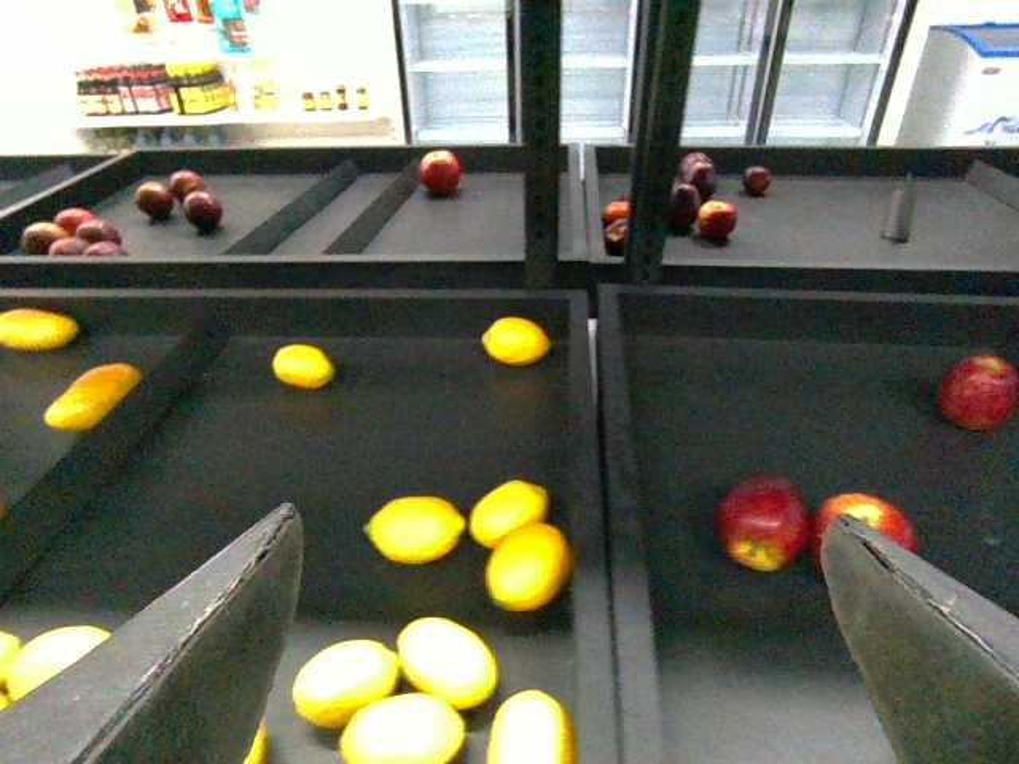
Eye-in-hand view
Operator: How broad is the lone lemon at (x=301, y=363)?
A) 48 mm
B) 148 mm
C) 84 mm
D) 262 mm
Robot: C
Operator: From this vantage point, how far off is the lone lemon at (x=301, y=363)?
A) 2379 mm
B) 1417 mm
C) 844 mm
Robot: C
